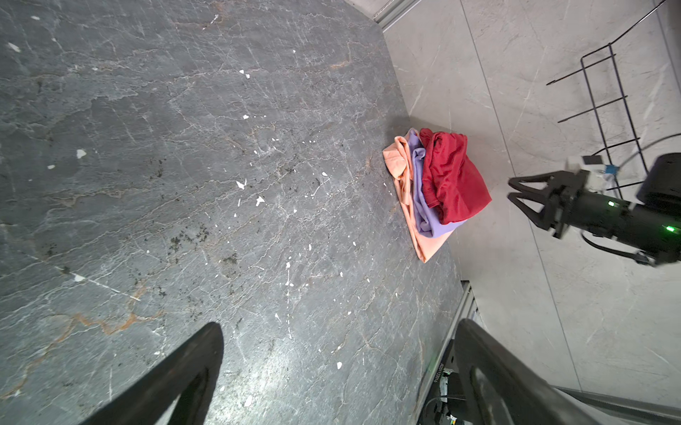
[request] Is the target, the lavender t-shirt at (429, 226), left or right of where the fingers are?
[reply] That's right.
[request] Along the viewing direction, how far away is the lavender t-shirt?
[reply] 46.7 centimeters.
